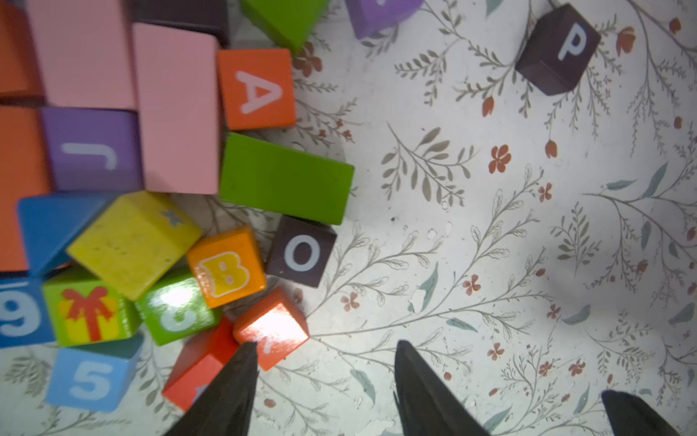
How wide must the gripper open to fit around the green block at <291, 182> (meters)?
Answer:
That'd be about 0.029 meters.
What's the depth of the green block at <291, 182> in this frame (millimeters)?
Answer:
It's 118 millimeters away.
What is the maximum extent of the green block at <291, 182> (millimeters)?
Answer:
My estimate is 60 millimeters.
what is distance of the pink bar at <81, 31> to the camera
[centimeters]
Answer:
The depth is 9.1 centimeters.
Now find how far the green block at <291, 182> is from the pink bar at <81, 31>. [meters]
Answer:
Just about 0.093 meters.
